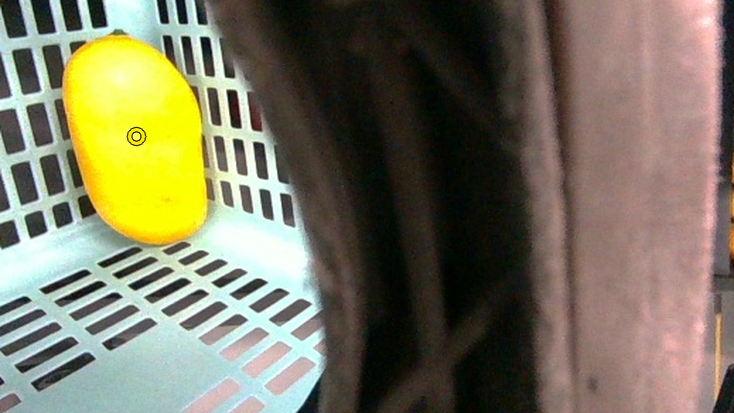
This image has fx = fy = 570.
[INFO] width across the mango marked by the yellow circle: 61 mm
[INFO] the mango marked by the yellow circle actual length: 108 mm
